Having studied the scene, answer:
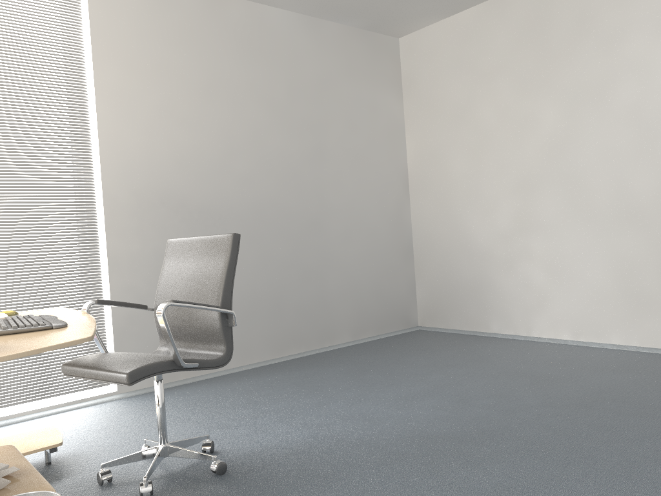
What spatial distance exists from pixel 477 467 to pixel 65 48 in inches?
142

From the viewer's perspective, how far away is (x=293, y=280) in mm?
4908

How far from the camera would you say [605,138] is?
435 cm

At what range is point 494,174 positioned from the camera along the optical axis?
5108mm

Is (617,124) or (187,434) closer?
(187,434)

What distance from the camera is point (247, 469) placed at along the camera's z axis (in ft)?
8.27

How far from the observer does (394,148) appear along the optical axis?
227 inches

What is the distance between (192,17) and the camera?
14.4 feet

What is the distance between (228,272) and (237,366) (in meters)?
2.11

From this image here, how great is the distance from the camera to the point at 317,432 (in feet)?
9.67

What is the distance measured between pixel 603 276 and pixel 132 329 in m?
3.54

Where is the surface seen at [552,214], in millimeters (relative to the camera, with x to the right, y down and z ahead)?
(1830, -274, 4712)

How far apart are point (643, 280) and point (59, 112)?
427 centimetres

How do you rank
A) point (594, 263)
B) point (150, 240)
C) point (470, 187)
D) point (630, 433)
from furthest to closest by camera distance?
point (470, 187) → point (594, 263) → point (150, 240) → point (630, 433)

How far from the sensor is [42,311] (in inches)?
110

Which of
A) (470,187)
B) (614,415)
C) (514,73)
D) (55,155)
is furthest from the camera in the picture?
(470,187)

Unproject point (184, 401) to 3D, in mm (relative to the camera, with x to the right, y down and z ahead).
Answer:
(-953, 999, 3730)

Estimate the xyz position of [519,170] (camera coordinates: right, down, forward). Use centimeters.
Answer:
(162, -67, 492)

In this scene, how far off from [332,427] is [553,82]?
10.9ft

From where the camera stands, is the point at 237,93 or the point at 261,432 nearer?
the point at 261,432

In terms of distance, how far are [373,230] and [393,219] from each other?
0.31m

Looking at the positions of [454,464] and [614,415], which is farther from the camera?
[614,415]

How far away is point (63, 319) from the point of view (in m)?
2.38
